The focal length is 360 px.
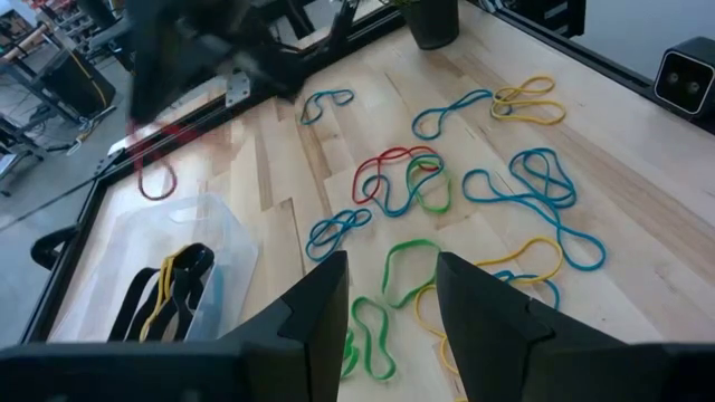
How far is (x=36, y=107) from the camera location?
12.456 feet

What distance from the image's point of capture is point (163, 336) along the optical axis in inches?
13.41

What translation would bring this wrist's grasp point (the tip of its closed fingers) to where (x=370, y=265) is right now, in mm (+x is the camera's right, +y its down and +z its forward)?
(-1, 37, 227)

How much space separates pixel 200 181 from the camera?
1.817 feet

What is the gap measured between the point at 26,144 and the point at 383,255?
480.7cm

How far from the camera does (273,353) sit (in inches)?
1.69

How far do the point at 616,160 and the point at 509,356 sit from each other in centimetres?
31.4

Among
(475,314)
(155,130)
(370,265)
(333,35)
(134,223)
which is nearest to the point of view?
(475,314)

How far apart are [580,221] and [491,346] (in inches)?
10.17

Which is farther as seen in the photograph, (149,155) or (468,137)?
(149,155)

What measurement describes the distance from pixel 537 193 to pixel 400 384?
195 mm

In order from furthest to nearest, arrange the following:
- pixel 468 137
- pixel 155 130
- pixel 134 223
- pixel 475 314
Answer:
pixel 155 130 → pixel 134 223 → pixel 468 137 → pixel 475 314

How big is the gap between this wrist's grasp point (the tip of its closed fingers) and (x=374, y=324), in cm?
20.4

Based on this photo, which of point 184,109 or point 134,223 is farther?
point 184,109

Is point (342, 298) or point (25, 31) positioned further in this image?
point (25, 31)

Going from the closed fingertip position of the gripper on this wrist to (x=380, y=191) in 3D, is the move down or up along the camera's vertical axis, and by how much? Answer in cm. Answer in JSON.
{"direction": "up", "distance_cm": 3.3}

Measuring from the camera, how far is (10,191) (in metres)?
3.55

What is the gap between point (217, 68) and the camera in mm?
265

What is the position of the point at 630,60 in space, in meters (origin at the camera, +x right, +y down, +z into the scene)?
(0.277, -0.148, 0.367)

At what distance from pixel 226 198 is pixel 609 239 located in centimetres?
43.8

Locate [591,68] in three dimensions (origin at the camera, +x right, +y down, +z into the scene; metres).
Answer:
(0.247, -0.145, 0.383)

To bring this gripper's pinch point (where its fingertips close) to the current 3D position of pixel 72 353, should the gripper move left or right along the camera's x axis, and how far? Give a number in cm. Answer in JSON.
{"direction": "left", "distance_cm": 3.8}

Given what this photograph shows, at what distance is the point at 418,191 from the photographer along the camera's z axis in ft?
1.22

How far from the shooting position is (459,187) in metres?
0.35

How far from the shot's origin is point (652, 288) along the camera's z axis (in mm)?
236

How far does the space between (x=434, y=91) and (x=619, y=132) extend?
0.22 meters

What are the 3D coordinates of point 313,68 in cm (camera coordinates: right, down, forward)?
(-8.3, -23.9, 63.5)
